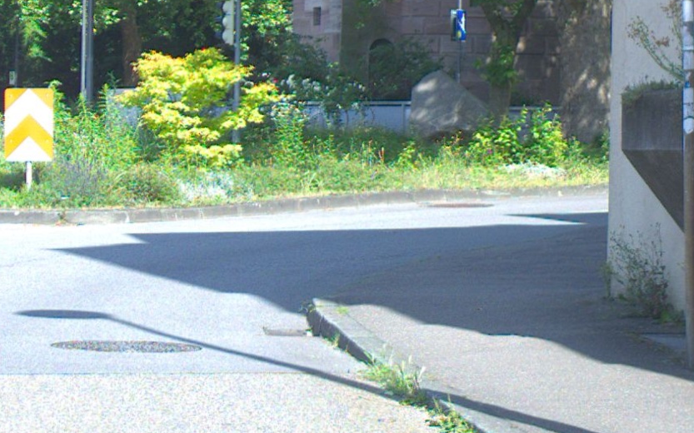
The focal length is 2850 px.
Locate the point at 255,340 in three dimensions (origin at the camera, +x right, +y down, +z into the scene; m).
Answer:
(-0.55, 0.74, 17.19)

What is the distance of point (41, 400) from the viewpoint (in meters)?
13.4

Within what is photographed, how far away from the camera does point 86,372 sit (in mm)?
14749

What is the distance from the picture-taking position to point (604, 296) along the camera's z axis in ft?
60.5

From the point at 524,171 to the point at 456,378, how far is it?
20810 mm

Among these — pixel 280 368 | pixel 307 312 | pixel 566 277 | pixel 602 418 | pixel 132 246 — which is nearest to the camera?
pixel 602 418

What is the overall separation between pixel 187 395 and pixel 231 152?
2110 centimetres

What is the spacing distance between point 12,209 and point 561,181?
26.7 ft

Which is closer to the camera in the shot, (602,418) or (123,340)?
(602,418)

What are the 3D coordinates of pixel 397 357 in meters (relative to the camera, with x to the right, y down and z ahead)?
(0.27, 0.74, 15.08)

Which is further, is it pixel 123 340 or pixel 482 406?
pixel 123 340

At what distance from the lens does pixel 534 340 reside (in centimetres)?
1597

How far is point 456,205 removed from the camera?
32680 millimetres

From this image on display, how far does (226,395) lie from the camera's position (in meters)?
13.8

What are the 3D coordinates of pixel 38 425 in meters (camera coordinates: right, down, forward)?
(-1.34, 0.91, 12.41)

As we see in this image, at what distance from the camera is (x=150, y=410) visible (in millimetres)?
13121

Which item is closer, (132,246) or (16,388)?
(16,388)

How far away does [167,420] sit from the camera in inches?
500

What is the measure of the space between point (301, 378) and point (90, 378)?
42.5 inches

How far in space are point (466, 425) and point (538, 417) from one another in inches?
13.3

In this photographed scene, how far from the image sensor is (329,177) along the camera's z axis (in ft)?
108

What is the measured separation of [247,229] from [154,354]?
40.4 feet

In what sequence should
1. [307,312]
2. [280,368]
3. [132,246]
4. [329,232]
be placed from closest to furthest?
[280,368], [307,312], [132,246], [329,232]
